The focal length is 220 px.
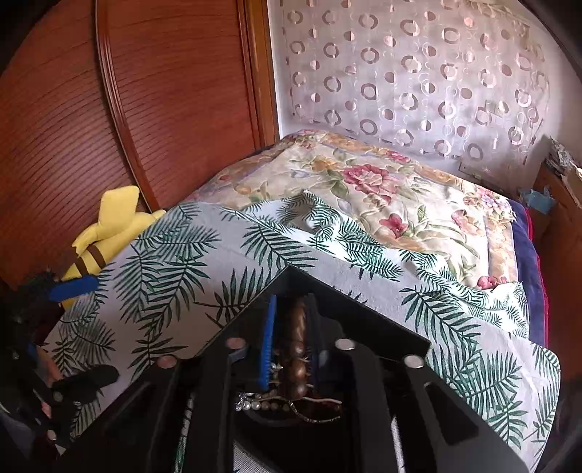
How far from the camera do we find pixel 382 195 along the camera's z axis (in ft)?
2.69

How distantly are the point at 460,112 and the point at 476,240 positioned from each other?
1245mm

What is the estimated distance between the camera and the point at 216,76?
77.1cm

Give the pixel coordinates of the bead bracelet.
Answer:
(297,349)

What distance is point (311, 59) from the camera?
143.6 centimetres

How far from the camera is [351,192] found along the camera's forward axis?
835 millimetres

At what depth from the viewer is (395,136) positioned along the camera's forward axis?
5.141ft

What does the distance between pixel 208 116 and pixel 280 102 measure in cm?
135.8

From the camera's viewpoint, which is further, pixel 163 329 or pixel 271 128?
pixel 271 128

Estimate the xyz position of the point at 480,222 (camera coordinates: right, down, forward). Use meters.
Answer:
(0.800, -0.098, 0.681)

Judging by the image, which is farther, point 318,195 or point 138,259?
point 318,195

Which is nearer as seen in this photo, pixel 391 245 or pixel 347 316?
pixel 347 316

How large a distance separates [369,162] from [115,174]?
1138mm

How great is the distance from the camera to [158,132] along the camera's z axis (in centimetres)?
68.2

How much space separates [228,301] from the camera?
229mm

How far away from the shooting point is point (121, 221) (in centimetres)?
47.6

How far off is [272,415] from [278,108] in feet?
7.76

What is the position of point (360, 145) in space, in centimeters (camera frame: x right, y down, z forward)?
(40.2, -56.8, 113.7)
